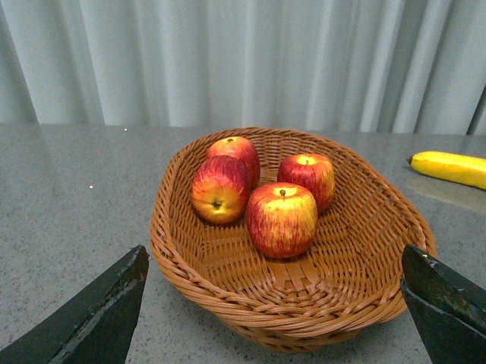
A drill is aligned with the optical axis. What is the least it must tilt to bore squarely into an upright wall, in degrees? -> Approximately 29°
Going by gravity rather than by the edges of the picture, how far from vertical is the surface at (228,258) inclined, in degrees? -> Approximately 87°
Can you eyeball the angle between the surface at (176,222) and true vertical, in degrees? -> Approximately 22°
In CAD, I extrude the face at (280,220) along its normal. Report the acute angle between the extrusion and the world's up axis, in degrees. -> Approximately 60°
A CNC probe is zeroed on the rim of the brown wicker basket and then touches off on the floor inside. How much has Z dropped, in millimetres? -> Approximately 57 mm
